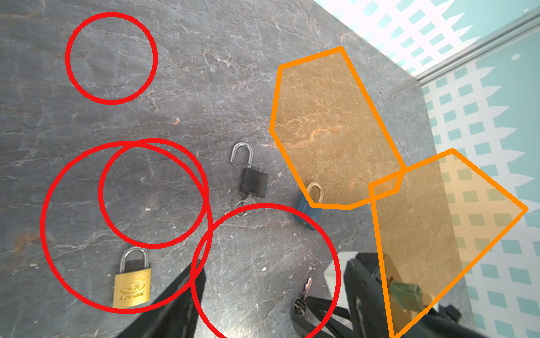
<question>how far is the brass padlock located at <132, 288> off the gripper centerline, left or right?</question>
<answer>Left 4.6in.</answer>
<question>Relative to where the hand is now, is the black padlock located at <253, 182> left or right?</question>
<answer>Left.</answer>
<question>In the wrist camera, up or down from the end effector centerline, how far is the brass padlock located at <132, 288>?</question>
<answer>Down 2.7in.</answer>
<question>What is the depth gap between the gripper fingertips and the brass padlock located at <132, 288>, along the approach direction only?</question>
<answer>Around 1.4in.</answer>
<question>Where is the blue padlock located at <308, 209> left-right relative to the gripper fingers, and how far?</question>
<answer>Right 2.0in.</answer>
